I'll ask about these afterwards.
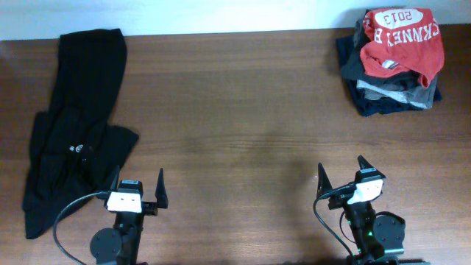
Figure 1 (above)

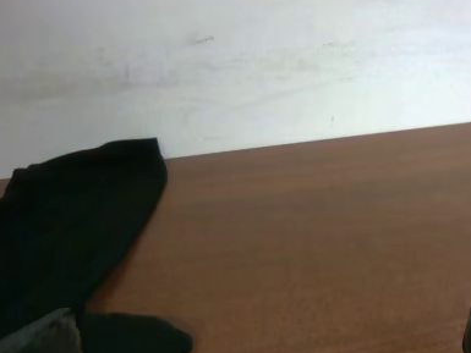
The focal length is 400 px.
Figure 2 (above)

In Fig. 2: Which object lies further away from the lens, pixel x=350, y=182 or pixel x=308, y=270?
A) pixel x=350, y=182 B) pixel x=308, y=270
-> A)
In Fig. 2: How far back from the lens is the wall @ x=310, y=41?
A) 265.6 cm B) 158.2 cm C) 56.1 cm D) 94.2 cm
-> C)
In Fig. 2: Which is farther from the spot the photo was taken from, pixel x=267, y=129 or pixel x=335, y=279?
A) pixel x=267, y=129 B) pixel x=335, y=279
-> A)
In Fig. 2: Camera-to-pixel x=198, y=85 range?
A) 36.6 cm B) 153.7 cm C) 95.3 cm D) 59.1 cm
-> D)
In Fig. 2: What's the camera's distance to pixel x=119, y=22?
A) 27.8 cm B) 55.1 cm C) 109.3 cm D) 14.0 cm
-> B)
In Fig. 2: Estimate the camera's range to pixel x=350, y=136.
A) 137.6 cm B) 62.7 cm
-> B)
